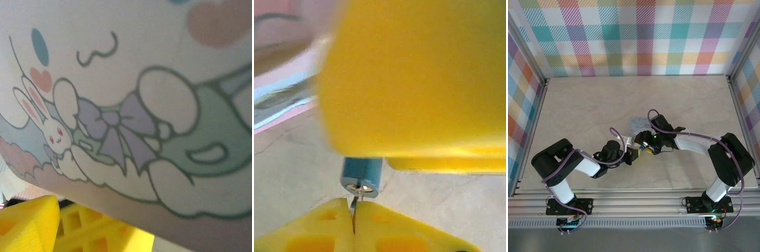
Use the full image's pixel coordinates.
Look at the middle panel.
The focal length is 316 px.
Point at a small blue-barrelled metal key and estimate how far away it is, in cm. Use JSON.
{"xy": [362, 176], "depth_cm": 8.6}
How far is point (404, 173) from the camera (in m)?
0.156
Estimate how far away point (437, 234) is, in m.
0.071
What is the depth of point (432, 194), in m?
0.161
